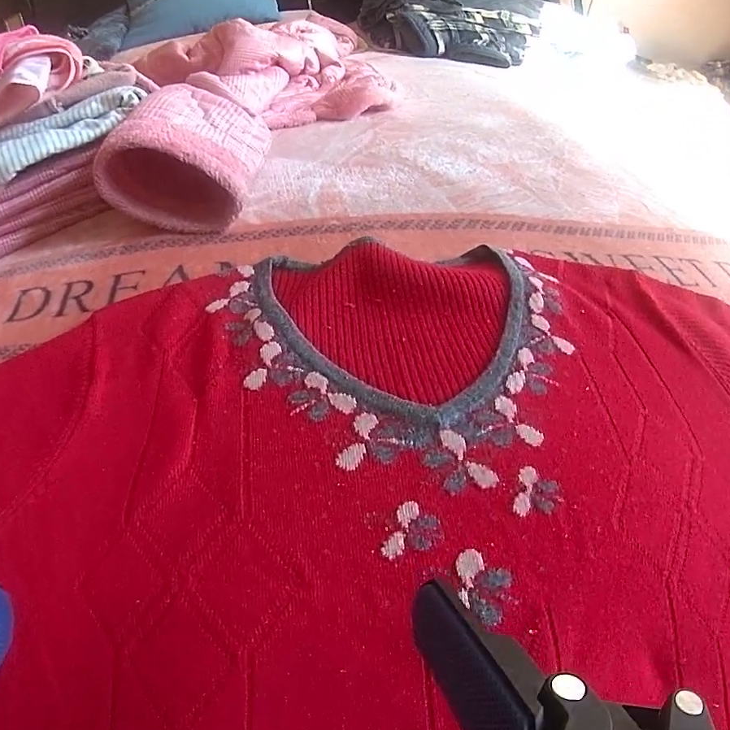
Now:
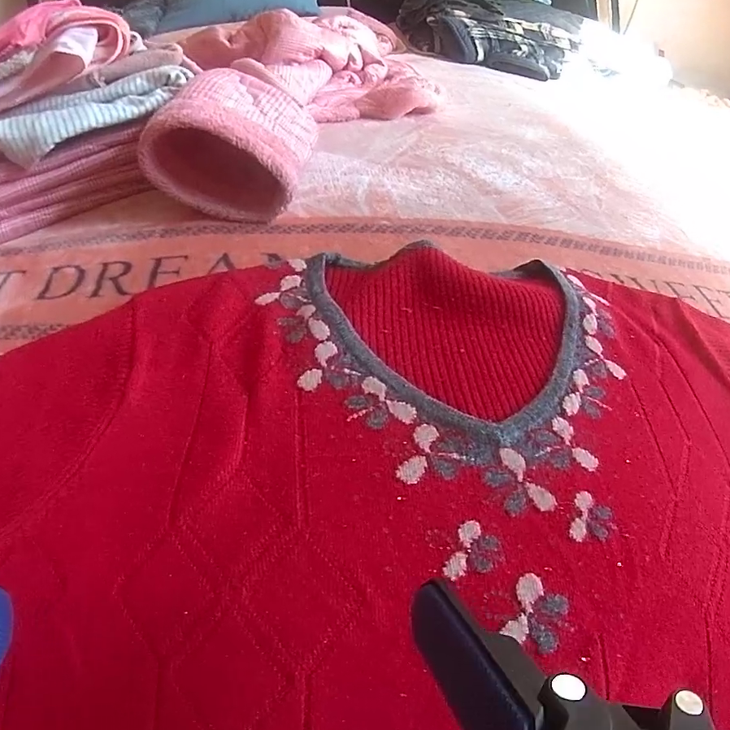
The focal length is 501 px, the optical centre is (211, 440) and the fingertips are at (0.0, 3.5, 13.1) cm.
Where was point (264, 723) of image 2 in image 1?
[210, 701]
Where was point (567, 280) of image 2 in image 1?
[514, 262]
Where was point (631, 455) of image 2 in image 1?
[580, 427]
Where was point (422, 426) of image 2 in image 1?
[362, 415]
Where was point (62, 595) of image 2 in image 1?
[30, 593]
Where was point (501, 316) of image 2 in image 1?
[443, 303]
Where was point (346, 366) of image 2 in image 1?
[290, 363]
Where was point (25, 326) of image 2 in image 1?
out of view
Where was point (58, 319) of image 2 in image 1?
[26, 340]
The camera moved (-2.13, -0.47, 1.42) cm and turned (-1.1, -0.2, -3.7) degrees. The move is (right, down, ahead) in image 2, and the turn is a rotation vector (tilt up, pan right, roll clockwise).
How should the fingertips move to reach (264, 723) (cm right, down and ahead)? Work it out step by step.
Same point in image 1: (210, 701)
Lens distortion: too large to triangulate
Estimated depth ≈ 13.7 cm
Right of the camera ≈ 1.7 cm
Down from the camera ≈ 8.8 cm
Offset = (right, down, depth) − fingertips = (1.7, 8.8, 13.7) − (0.0, 3.5, 13.1) = (1.7, 5.3, 0.6) cm
Between the fingers? no
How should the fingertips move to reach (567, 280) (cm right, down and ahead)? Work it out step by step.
Same point in image 1: (514, 262)
Lens distortion: too large to triangulate
Estimated depth ≈ 23.0 cm
Right of the camera ≈ 21.2 cm
Down from the camera ≈ -9.5 cm
Offset = (right, down, depth) − fingertips = (21.2, -9.5, 23.0) − (0.0, 3.5, 13.1) = (21.2, -13.0, 9.9) cm
Between the fingers? no
